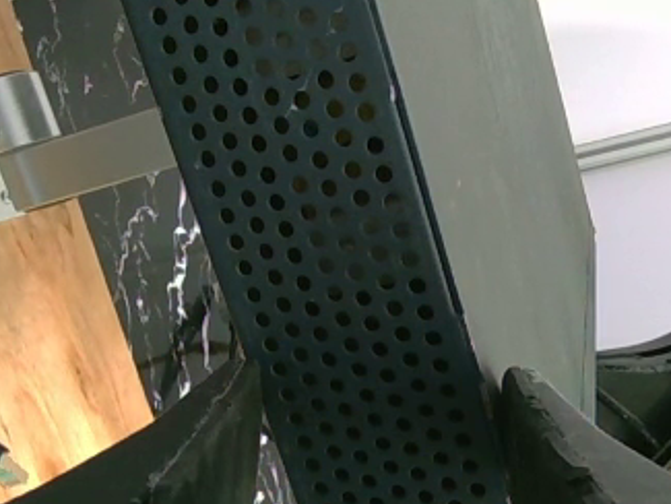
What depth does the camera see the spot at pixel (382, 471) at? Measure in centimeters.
Roughly 14.8 cm.
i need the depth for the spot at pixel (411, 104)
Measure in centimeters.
Roughly 13.4 cm.
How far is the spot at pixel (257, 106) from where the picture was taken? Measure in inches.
Roughly 5.3 in.
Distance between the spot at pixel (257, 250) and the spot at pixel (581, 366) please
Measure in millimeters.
Roughly 181 mm.
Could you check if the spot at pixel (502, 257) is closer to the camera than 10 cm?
No.
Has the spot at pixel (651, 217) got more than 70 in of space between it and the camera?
No.
